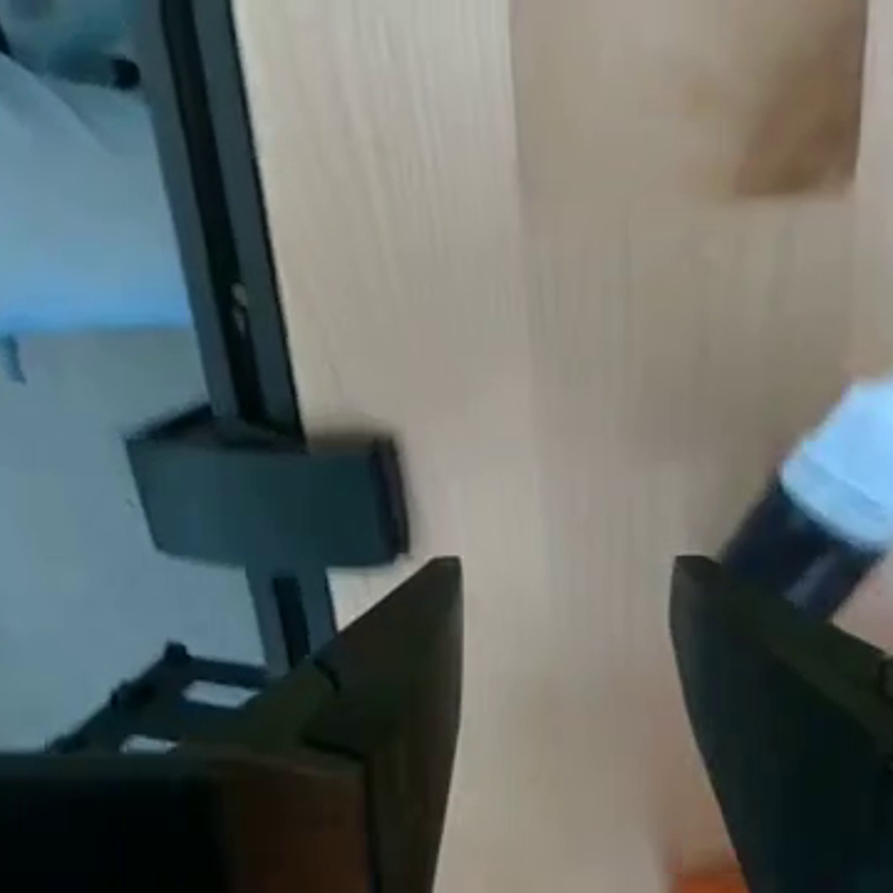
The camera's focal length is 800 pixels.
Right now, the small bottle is thirty-seven millimetres from the gripper tips.
